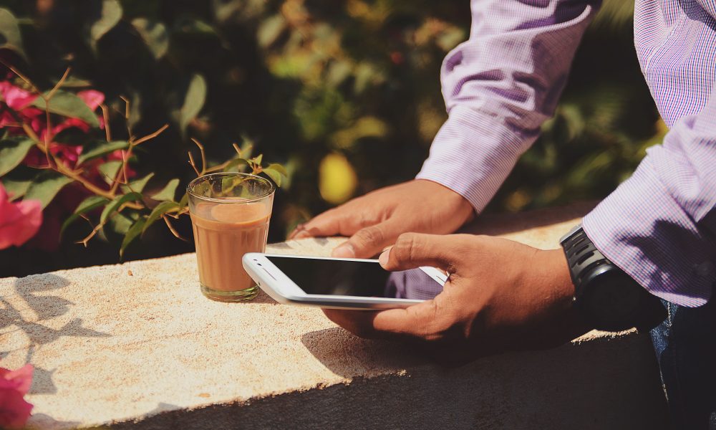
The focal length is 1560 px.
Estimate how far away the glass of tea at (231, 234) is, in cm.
110.5
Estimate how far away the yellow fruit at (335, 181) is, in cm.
166.6
